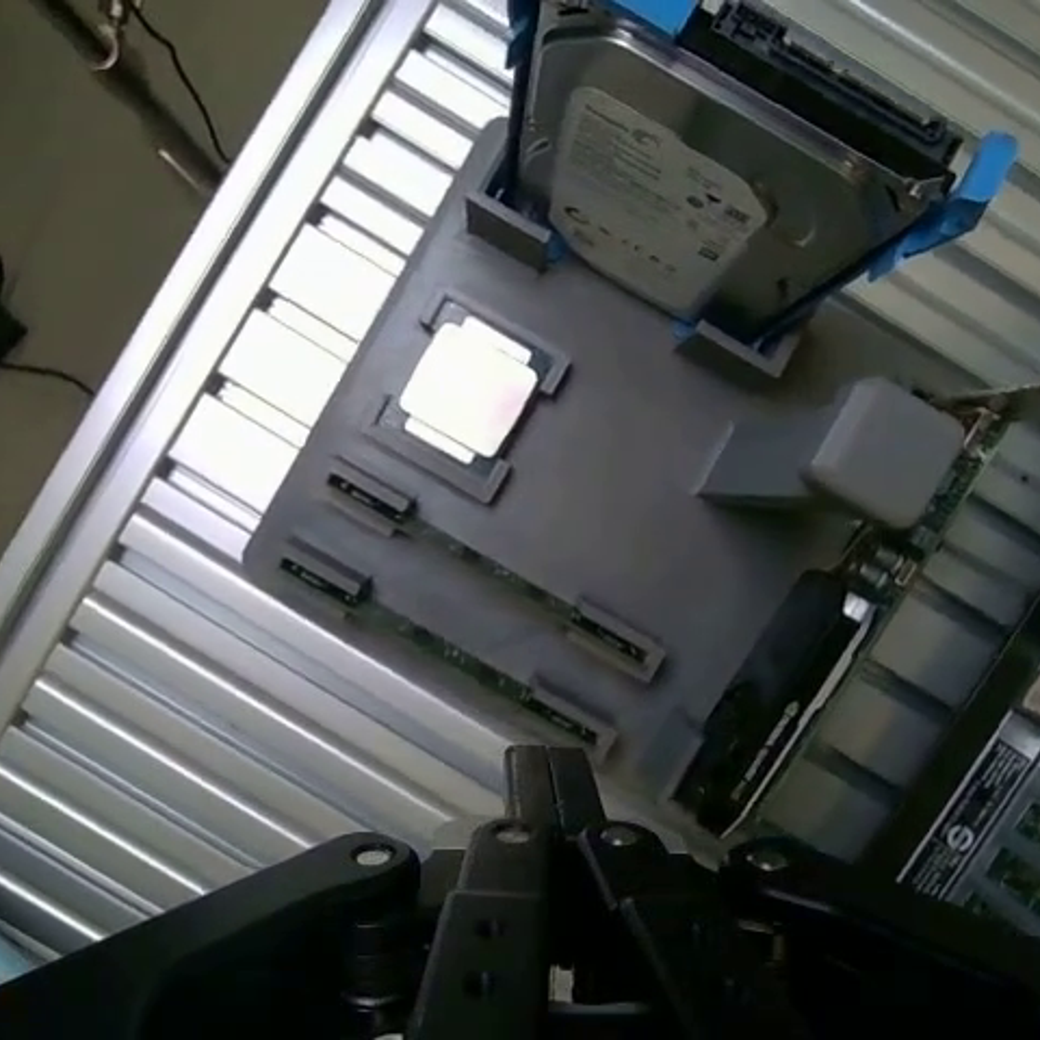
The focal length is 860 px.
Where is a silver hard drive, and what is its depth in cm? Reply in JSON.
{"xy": [726, 172], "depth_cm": 21.2}
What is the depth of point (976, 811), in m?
0.325
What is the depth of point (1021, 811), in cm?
31.5
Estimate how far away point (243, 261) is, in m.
0.342
